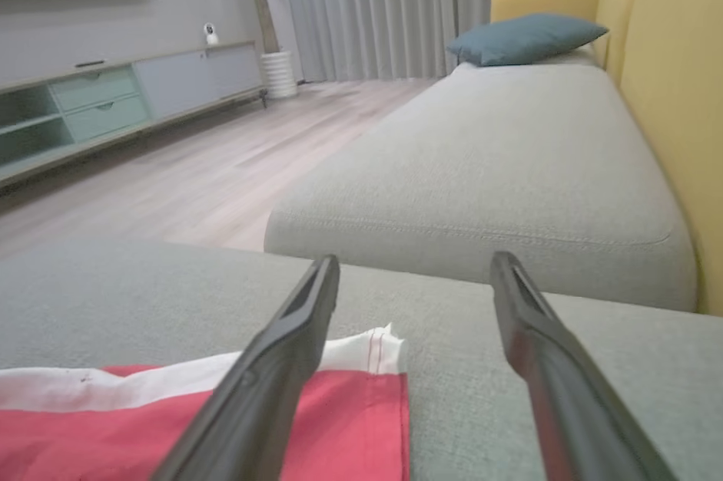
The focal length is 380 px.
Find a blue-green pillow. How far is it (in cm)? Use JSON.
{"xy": [520, 41], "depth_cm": 134.6}
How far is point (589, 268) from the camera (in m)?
0.400
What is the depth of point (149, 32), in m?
2.415
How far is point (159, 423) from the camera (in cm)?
17.2
